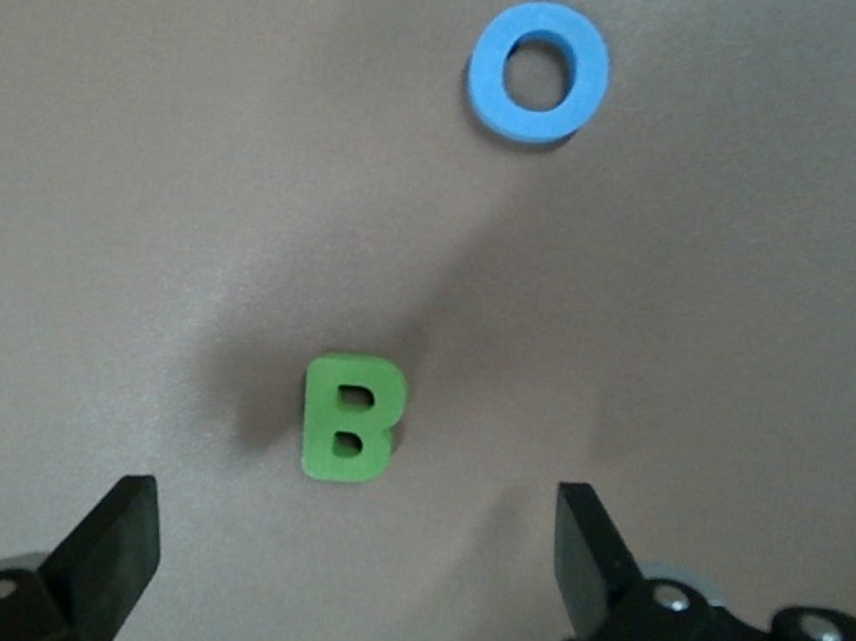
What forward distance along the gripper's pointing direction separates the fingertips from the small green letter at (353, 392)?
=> Approx. 1.2 cm.
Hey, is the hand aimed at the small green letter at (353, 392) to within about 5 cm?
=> yes
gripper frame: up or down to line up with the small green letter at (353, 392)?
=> Up.
